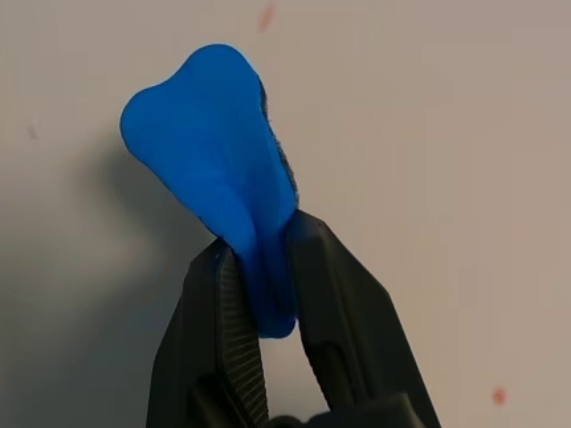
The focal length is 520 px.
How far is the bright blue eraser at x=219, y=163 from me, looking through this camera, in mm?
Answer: Approximately 123 mm
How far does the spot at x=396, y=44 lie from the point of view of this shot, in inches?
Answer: Approximately 7.3 in
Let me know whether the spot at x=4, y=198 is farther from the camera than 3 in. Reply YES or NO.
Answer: YES
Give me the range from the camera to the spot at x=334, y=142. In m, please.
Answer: Approximately 0.177 m
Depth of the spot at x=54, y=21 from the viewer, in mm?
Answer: Approximately 171 mm
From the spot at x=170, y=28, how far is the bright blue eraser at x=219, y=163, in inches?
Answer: Approximately 3.1 in
